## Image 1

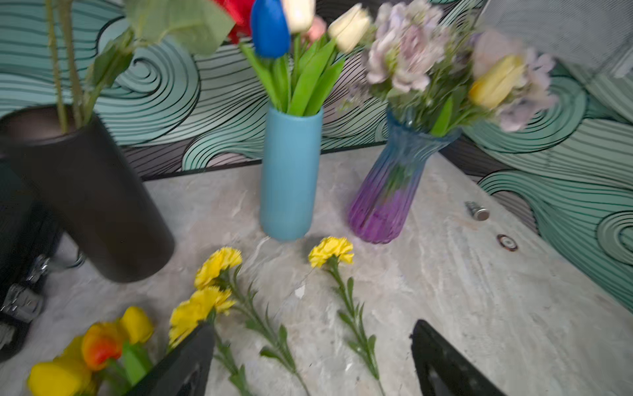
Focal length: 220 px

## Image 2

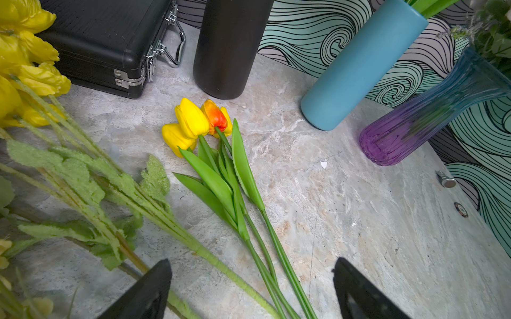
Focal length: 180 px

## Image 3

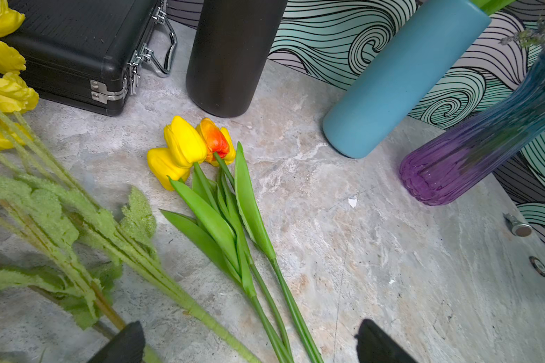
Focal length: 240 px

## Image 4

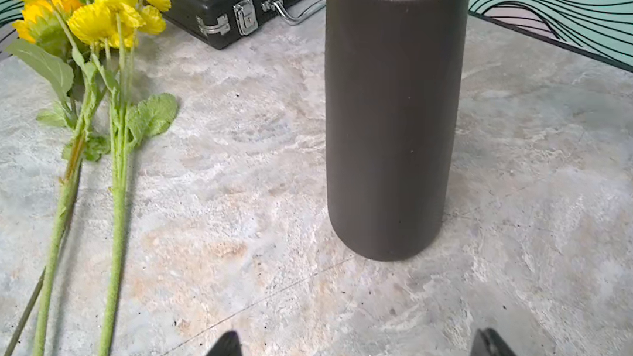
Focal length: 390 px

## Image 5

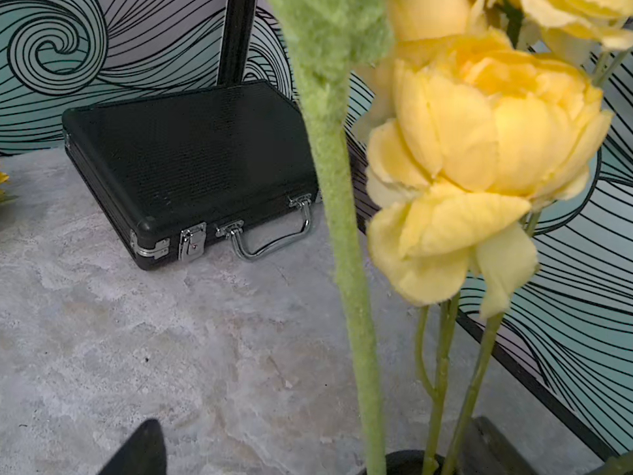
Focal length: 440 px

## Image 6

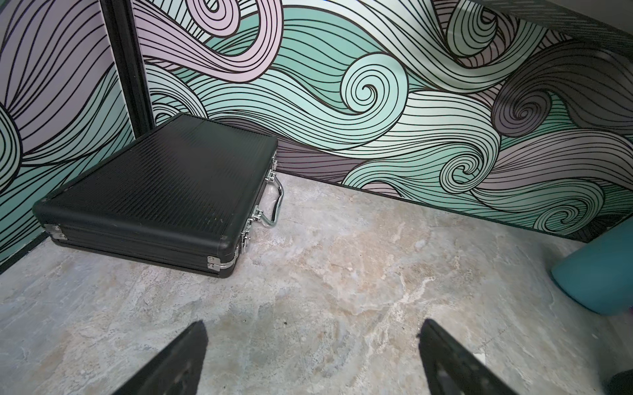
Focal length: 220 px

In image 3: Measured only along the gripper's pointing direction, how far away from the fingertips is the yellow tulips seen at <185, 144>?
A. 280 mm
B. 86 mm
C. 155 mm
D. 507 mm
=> C
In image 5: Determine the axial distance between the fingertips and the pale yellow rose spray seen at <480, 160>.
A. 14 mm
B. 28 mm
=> B
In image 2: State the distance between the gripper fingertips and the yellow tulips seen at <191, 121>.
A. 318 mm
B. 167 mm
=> B
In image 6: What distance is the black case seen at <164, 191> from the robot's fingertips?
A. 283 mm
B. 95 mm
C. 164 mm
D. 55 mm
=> A
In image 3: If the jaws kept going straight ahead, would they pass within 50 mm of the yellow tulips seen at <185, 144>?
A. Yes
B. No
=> B
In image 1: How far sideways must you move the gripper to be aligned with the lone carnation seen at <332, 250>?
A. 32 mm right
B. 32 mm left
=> A
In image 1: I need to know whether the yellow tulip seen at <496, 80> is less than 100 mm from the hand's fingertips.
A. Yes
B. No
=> B
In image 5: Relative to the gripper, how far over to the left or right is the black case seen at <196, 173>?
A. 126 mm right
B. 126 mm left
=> B
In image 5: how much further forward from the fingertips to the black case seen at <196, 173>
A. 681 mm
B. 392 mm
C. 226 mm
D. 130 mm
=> B
